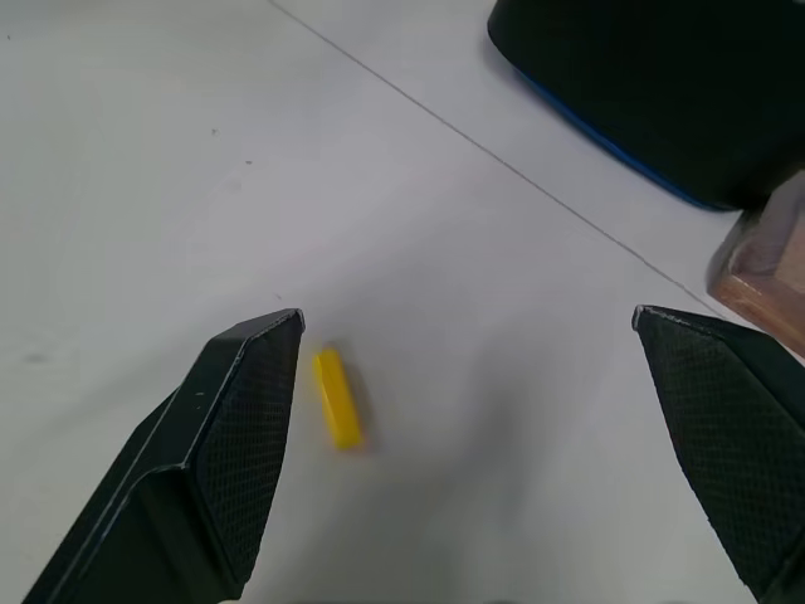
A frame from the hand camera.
Question: how far away is the cap at pixel (335, 398) from the camera in this shot
Round it.
Answer: Estimated at 17 centimetres.

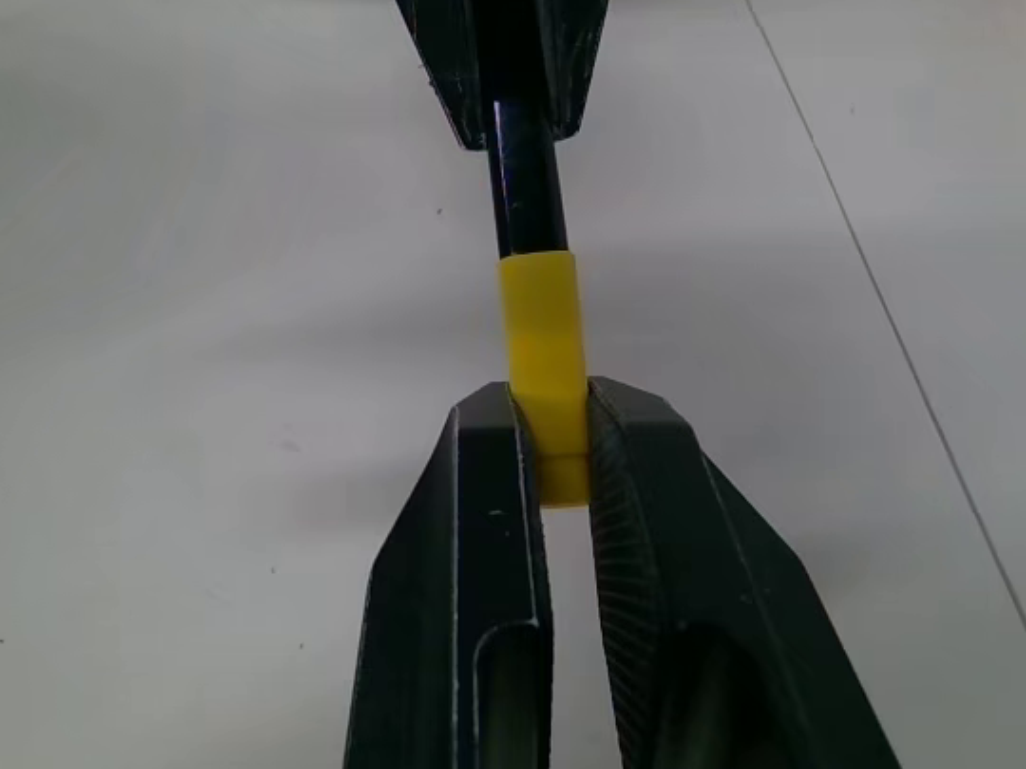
Question: how far away is the cap at pixel (540, 371) from the camera in this shot
Round it.
Answer: Estimated at 9 centimetres.

